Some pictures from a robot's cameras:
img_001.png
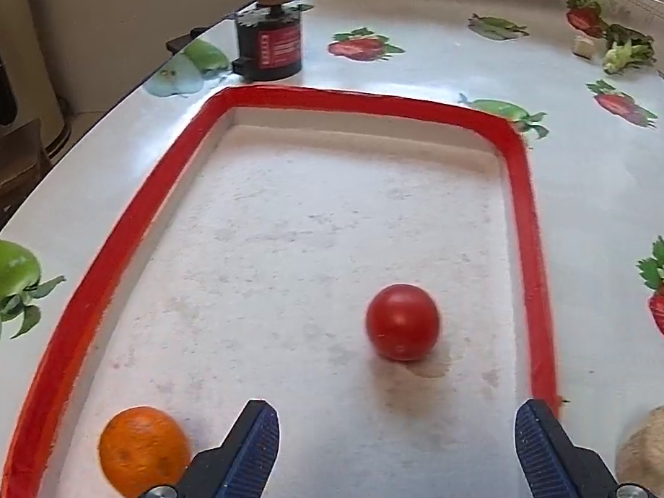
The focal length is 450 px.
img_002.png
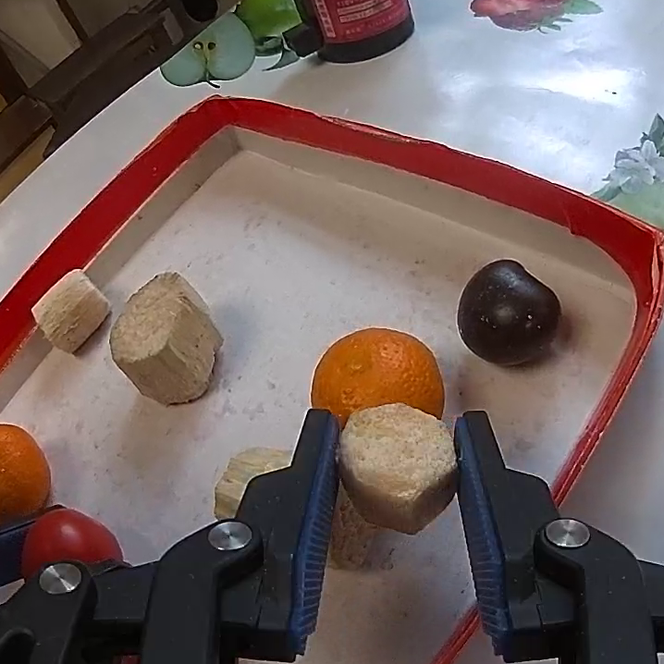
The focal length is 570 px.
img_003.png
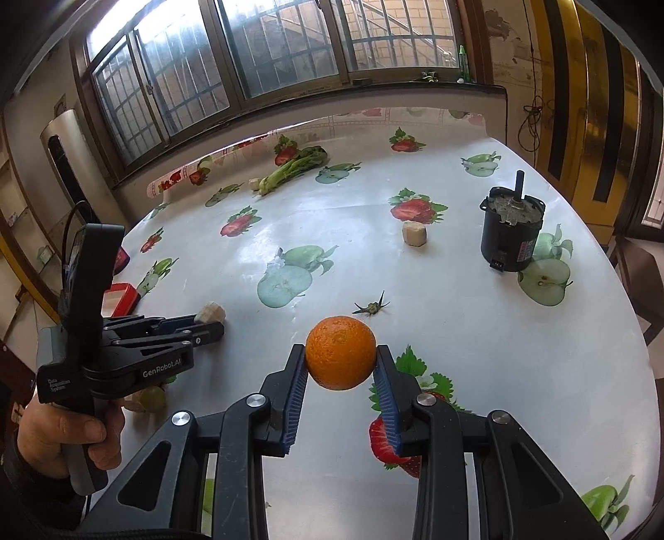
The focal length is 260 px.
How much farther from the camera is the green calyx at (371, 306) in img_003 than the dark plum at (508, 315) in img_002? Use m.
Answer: 0.071
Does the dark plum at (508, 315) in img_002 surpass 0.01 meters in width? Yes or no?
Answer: yes
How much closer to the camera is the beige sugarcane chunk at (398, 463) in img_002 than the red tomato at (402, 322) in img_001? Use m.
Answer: 0.069
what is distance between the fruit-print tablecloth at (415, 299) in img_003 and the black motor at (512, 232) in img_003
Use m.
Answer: 0.107
